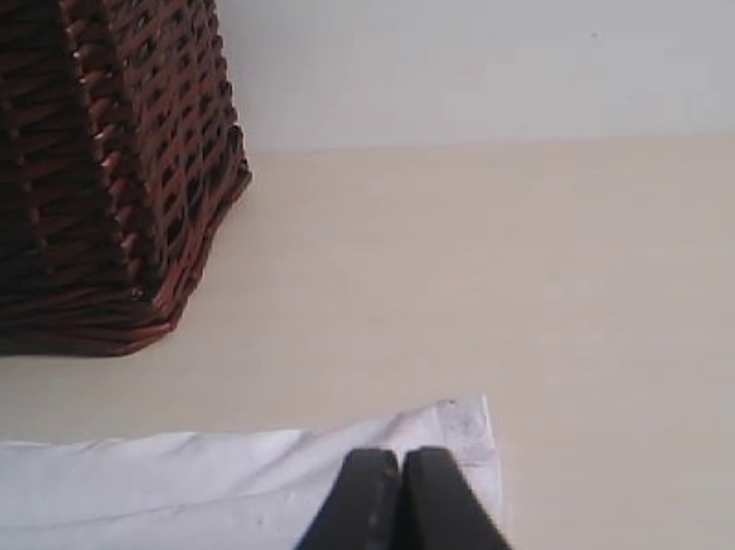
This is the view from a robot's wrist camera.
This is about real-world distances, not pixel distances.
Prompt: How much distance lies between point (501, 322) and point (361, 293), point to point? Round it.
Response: Roughly 8 centimeters

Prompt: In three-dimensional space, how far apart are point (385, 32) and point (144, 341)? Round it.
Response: Roughly 28 centimeters

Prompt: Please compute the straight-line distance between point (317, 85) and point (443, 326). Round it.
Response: Roughly 25 centimeters

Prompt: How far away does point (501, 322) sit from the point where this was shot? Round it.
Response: Roughly 47 centimeters

